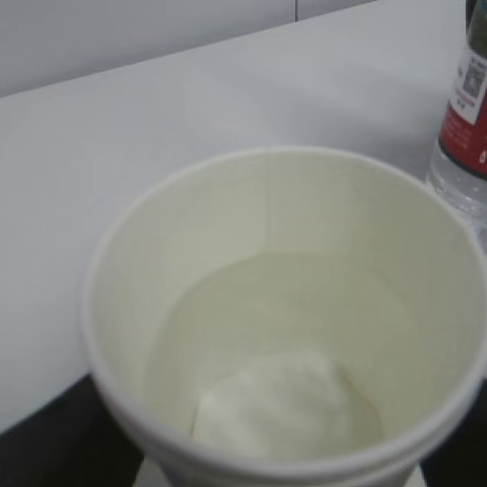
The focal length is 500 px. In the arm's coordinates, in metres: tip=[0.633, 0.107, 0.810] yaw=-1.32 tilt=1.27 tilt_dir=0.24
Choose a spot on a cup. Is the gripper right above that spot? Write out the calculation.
Cup: pixel (232, 208)
Where the gripper would land: (283, 433)
Error right in the picture ≈ -0.013 m
Error up in the picture ≈ 0.016 m
Picture right, in the arm's axes = (cos(yaw), sin(yaw)) = (cos(-1.32), sin(-1.32)) = (0.248, -0.969)
Picture up, in the arm's axes = (-sin(yaw), cos(yaw)) = (0.969, 0.248)
Move = error right · picture right + error up · picture up = -0.013 · (0.248, -0.969) + 0.016 · (0.969, 0.248) = (0.012, 0.017) m
New position = tip + move = (0.633, 0.107) + (0.012, 0.017) = (0.645, 0.124) m
Length of the move = √(0.012² + 0.017²) = 0.021 m
Lined up (within 0.02 m)? 0.021 ≥ 0.02, so no
